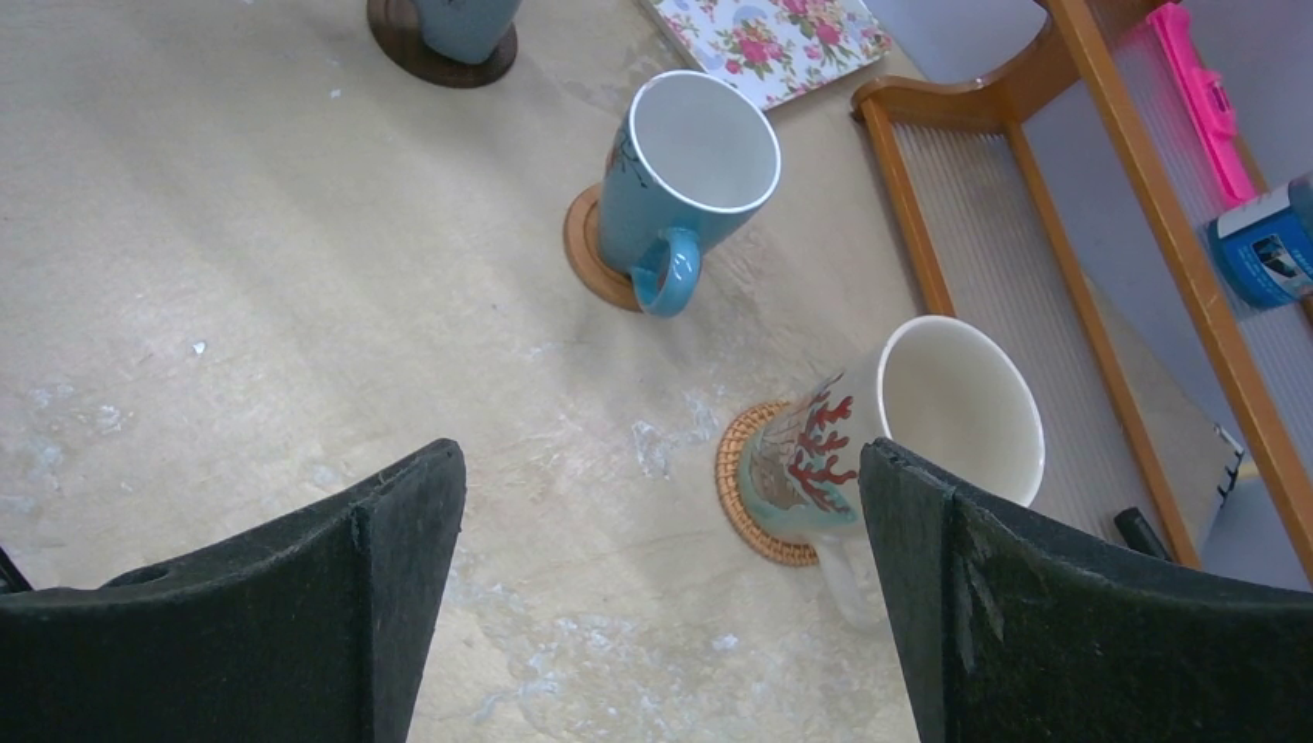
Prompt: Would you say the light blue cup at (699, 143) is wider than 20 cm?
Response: No.

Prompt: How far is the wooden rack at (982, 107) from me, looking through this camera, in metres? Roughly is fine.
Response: 0.57 m.

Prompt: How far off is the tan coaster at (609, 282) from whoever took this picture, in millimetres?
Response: 399 mm.

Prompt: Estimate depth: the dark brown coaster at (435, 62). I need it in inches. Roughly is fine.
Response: 16 in.

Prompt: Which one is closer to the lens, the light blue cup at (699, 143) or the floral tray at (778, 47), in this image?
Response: The light blue cup.

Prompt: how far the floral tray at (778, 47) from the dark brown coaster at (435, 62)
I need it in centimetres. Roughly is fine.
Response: 28 cm.

